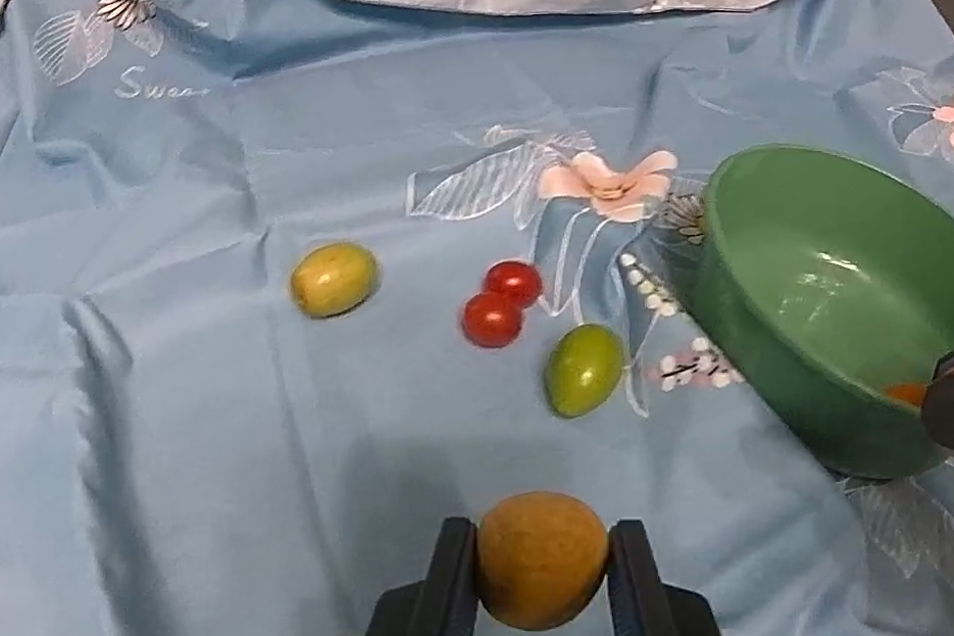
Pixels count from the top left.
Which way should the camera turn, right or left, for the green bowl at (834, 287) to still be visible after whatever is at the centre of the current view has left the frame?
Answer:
Right
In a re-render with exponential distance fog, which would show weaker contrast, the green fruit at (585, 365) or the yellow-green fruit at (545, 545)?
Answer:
The green fruit
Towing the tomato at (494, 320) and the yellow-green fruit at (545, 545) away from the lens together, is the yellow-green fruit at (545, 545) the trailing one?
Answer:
Yes
